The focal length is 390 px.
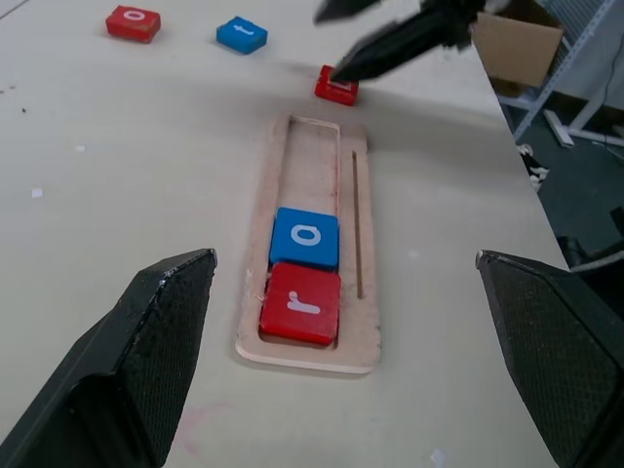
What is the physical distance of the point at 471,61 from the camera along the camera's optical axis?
1.249 feet

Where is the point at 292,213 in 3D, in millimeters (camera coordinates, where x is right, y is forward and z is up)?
(-10, 187, 13)

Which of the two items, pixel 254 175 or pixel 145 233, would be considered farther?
pixel 254 175

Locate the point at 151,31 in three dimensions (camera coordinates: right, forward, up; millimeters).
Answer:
(-115, 271, 149)

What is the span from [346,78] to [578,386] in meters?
0.22

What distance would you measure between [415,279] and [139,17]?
26.4cm

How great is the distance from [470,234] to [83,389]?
0.21 metres

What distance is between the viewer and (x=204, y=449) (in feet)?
0.41

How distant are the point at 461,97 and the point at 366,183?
171 mm

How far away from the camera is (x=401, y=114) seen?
28.5cm

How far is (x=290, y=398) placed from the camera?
140mm

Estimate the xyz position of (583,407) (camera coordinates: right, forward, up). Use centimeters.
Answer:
(4.5, 6.4, -2.8)

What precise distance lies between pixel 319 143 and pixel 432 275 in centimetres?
10.4

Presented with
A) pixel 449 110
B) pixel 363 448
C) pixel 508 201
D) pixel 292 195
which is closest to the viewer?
pixel 363 448

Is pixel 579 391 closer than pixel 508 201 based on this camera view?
Yes

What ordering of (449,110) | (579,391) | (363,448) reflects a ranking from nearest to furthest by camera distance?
(579,391)
(363,448)
(449,110)

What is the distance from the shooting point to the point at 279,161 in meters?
0.21

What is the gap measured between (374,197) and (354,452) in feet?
0.43

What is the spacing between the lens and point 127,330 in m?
0.06

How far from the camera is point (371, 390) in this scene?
14.9cm

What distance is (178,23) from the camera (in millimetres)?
298

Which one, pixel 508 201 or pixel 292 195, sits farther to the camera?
pixel 508 201

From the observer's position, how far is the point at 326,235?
18.2cm
